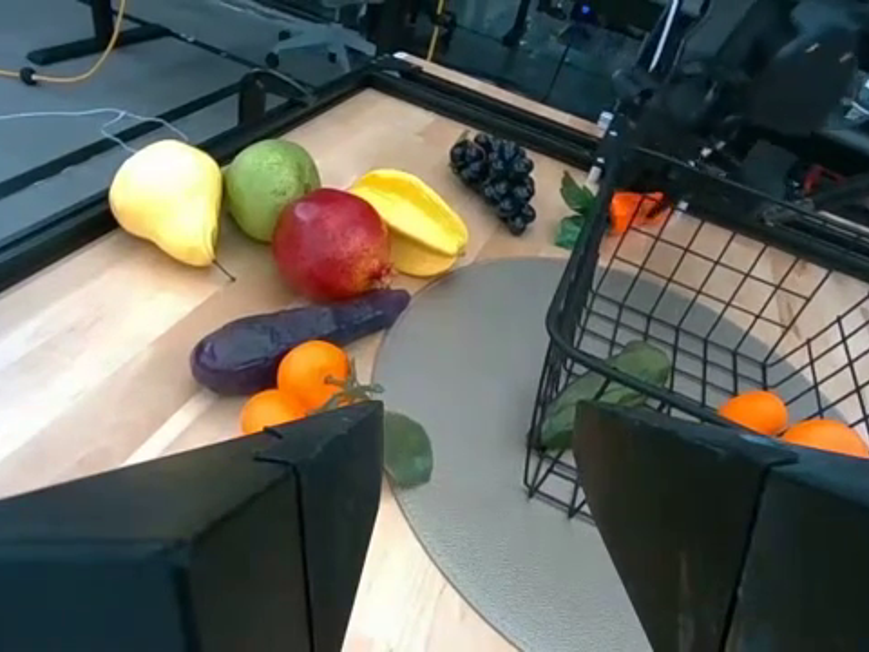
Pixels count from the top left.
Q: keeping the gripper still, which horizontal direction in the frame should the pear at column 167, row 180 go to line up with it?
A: right
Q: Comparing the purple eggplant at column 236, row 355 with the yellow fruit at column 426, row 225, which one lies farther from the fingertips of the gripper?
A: yellow fruit
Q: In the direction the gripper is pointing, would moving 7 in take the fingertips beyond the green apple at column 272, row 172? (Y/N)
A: N
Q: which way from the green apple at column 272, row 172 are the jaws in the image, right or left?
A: right
